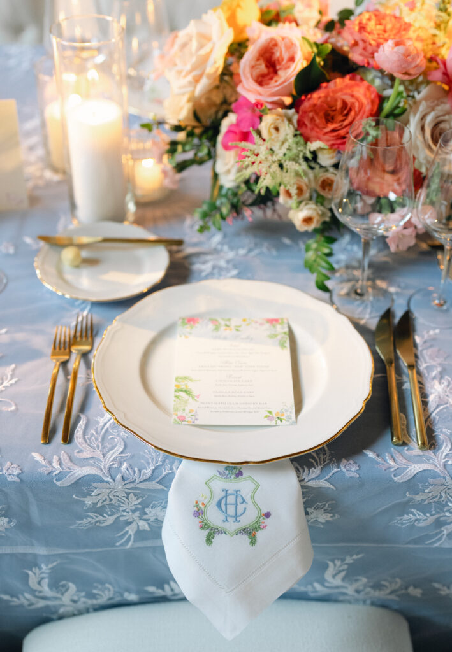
(1) what is distance of the crystal stemmed glass at <372, 202> to the camera
Answer in mm.
Solution: Depth: 949 mm.
(2) So how far away from us is the point at <147, 34> in this picture? Answer in mm.
Solution: The camera is 1376 mm from the point at <147, 34>.
(3) how far is it the gold butter knife at <96, 239> to the white linen napkin at <235, 538>
Answer in mm.
Solution: My estimate is 435 mm.
(4) what is distance of the gold rimmed plate at <312, 357> to the camera
Answer in mm.
Solution: Somewhere near 935 mm.
(5) From the camera's point of view, which is nearer: the glass hurricane candle holder at <94, 114> or the white linen napkin at <235, 538>?
Solution: The white linen napkin.
(6) How do the gold butter knife at <96, 239> and the point at <434, 190> compare, which is closer to the camera?
Solution: The point at <434, 190> is closer.
(7) The point at <391, 265> — depth? Answer in mm.
Solution: It's roughly 1103 mm from the lens.
(8) Find the distance between the point at <113, 93> and the camera. Answer in mm.
Solution: 1108 mm or so.
